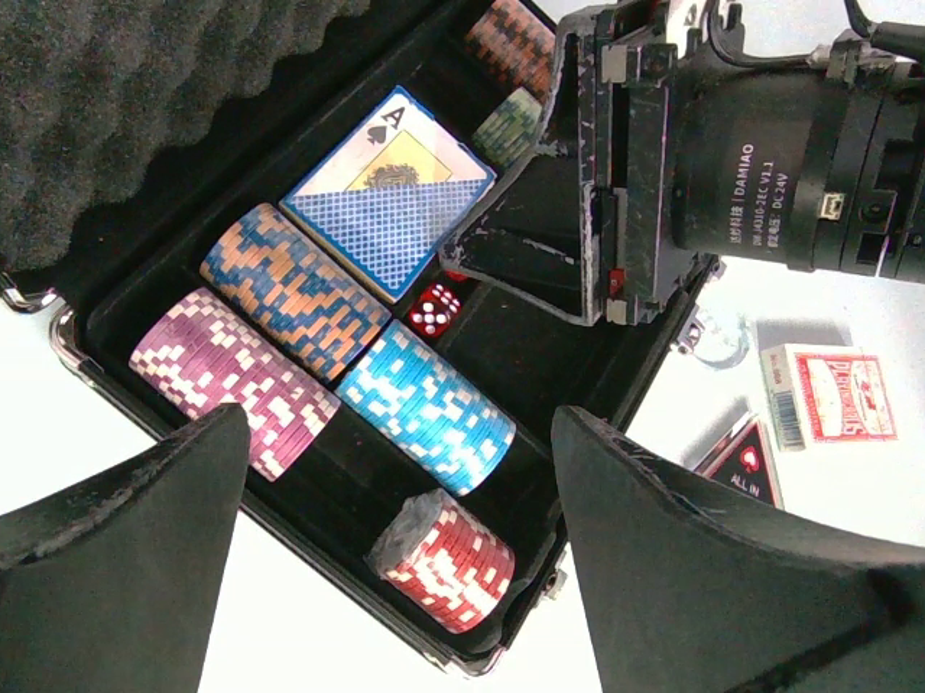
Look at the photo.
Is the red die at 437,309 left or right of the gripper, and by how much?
Estimate: 1.7 centimetres to the right.
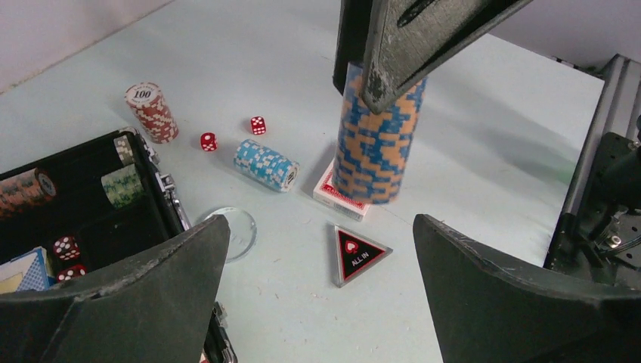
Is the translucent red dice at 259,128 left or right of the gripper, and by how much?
Estimate: 8.0 centimetres to the left.
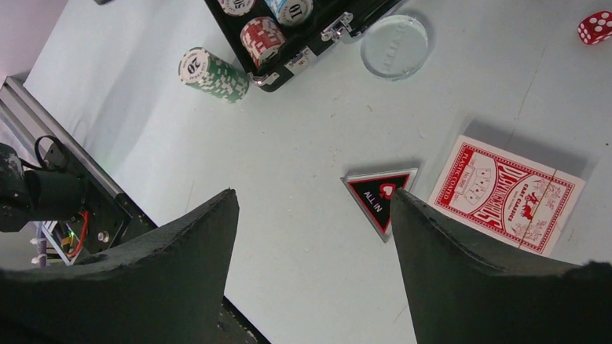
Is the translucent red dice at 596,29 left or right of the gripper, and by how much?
Estimate: 21.1 centimetres to the right.
